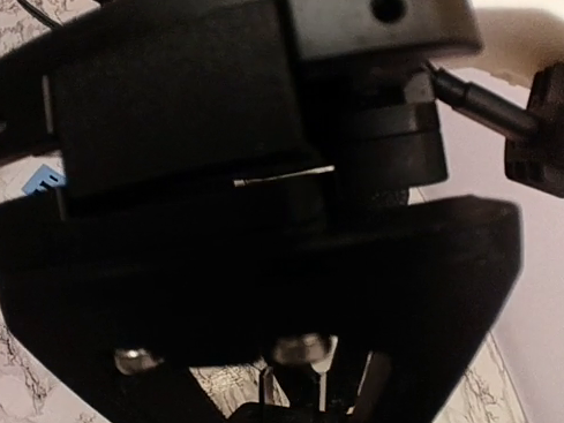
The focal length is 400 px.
Tell me the distance from the viewpoint to the spot at (526,258). A rough figure will do. Answer: around 530 mm
Tell me the distance from the viewpoint to the spot at (400,391). A rough figure will do. Answer: around 46 mm
Tell me the distance from the viewpoint to the spot at (120,221). A rough figure will do. Answer: around 42 mm
Tell me the distance from the viewpoint to the spot at (450,6). A rough figure will do. Answer: around 33 mm
